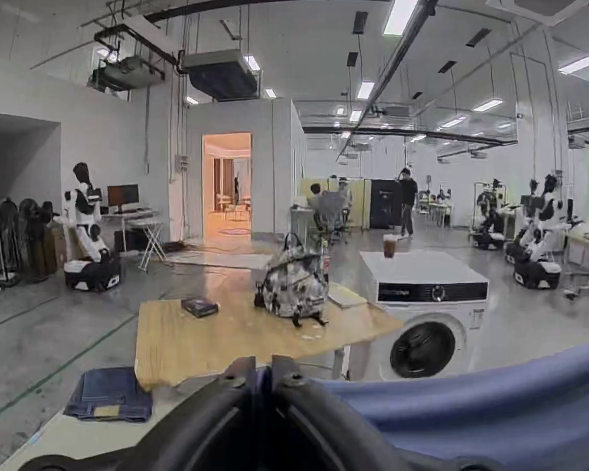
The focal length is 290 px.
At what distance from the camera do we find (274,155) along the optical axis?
6110 millimetres

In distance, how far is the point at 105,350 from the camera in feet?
6.265

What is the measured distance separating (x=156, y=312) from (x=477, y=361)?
7.814ft

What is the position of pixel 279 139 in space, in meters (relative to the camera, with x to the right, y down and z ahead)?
(-0.287, -2.049, 6.066)

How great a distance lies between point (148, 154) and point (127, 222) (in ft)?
5.488

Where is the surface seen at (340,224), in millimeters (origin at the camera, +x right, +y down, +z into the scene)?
(1026, -237, 6485)

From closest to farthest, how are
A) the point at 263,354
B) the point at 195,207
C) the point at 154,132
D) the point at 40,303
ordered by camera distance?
the point at 263,354, the point at 40,303, the point at 154,132, the point at 195,207

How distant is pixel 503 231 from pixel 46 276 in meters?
8.913

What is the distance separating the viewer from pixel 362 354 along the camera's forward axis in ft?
4.441

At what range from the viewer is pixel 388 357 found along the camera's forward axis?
1.346 meters

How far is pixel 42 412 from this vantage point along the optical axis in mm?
1115

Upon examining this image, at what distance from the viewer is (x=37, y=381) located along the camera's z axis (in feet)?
4.423

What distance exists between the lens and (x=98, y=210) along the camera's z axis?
3.182 m

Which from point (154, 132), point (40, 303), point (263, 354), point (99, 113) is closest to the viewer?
point (263, 354)

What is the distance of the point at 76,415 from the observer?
610 mm

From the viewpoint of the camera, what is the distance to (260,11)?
5173 millimetres

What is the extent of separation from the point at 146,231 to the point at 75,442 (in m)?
4.520

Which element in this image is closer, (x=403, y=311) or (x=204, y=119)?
(x=403, y=311)

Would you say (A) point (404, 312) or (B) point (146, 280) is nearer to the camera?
(A) point (404, 312)

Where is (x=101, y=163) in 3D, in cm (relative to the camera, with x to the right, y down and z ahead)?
(-345.6, -130.0, 446.2)

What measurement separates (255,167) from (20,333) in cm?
522.2

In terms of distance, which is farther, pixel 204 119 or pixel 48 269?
pixel 204 119

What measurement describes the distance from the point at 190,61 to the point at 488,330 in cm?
576.6
